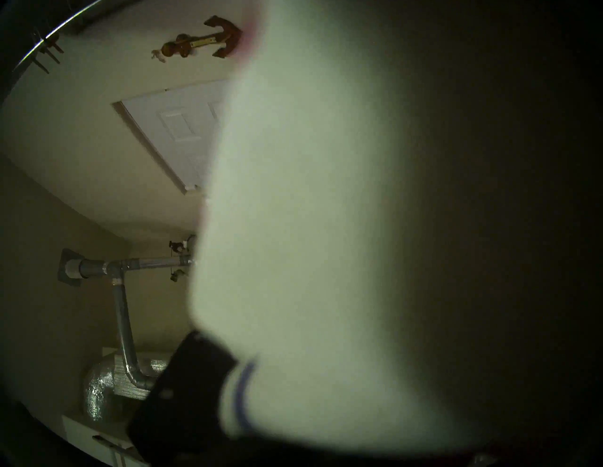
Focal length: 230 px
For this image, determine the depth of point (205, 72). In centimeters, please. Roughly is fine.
86 centimeters
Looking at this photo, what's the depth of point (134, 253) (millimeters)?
2386 millimeters
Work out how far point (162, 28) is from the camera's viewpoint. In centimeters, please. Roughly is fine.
66 centimeters
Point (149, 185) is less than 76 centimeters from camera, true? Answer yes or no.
No
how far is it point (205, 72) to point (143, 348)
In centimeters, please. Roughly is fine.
244 centimeters
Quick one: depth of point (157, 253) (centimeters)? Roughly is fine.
237 centimeters
